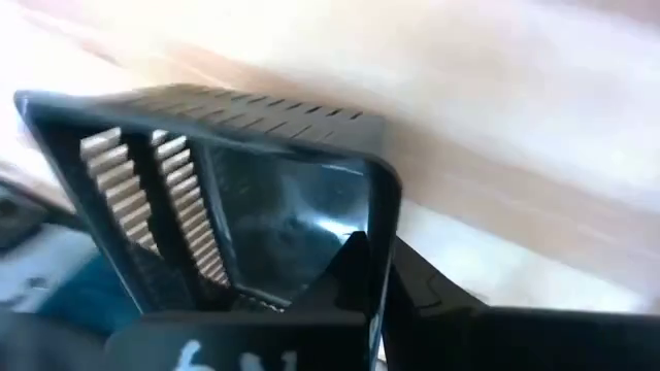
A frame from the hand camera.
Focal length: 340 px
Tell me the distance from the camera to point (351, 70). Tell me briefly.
The range from the camera to point (351, 70) is 12.9 cm.
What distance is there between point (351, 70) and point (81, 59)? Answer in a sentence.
Measured in 3D, the distance from point (351, 70) to point (81, 59) is 14.7 cm.
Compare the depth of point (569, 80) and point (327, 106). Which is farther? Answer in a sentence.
Of point (569, 80) and point (327, 106), the camera is farther from point (327, 106).
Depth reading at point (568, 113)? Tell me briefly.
The photo places point (568, 113) at a depth of 11.2 cm.
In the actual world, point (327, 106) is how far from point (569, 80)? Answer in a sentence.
In the real scene, point (327, 106) and point (569, 80) are separated by 8.3 cm, point to point.
